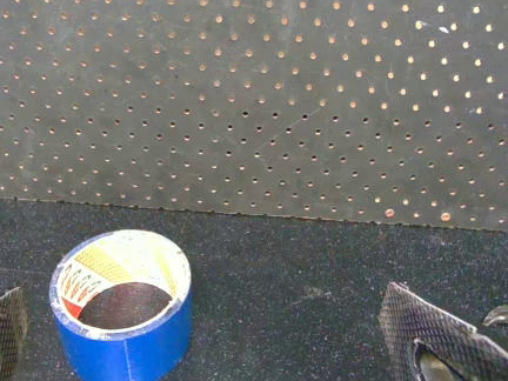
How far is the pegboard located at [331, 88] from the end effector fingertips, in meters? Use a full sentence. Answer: The distance separating the pegboard located at [331, 88] from the fingertips is 0.26 m.
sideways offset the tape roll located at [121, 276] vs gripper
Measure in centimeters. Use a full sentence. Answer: The left/right displacement of the tape roll located at [121, 276] relative to the tool tip is 7 cm left.
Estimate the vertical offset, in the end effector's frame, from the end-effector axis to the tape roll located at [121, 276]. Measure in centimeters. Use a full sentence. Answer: The TCP, moving up or down in the tool frame to center on the tape roll located at [121, 276], needs to go 14 cm down.
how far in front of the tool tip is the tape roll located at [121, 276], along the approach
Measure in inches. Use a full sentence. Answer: Along the gripper's pointing direction, the tape roll located at [121, 276] lies ahead of the fingertips by 6 in.
